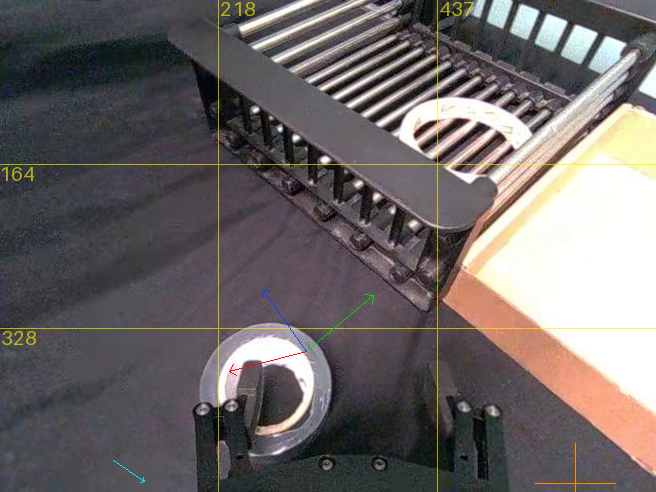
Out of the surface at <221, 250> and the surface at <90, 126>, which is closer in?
surface at <221, 250>
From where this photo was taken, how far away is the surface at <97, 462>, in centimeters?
18.3
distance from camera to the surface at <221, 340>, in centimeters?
21.8
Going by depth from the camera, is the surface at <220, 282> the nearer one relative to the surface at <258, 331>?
no
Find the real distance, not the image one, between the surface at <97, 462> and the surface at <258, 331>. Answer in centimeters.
9.4
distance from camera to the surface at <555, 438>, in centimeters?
19.1
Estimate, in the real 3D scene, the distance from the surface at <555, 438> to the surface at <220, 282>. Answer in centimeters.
19.3
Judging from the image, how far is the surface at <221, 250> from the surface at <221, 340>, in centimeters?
6.1
